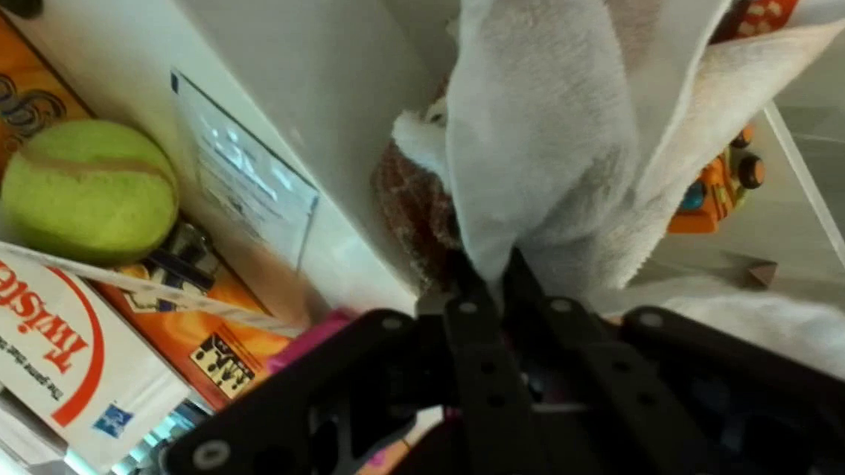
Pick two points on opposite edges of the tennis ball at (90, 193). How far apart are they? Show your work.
Physical size ≈ 5.5 cm
Opposite edges: (74, 259), (108, 122)
Size in the image = √((108 − 74)² + (259 − 122)²) = 141 px
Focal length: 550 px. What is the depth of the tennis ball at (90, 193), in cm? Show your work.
Depth = focal length × physical size ÷ size in the image = 550 × 5.5 ÷ 141 = 21.5 cm
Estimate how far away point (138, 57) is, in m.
0.187
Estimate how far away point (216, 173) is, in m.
0.206
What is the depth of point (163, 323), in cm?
26.9
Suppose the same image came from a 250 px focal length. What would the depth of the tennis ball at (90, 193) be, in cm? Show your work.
Depth = focal length × physical size ÷ size in the image = 250 × 5.5 ÷ 141 = 9.8 cm
